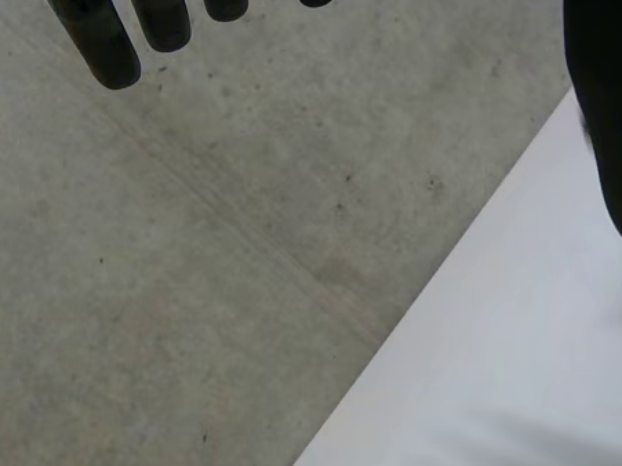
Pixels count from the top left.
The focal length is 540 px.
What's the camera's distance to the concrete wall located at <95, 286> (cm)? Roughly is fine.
61 centimeters
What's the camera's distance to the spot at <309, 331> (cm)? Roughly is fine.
66 centimeters
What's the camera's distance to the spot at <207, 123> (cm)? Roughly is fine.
66 centimeters
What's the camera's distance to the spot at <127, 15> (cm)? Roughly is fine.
65 centimeters
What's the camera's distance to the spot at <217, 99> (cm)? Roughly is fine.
66 centimeters
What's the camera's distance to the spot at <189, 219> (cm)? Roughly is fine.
64 centimeters
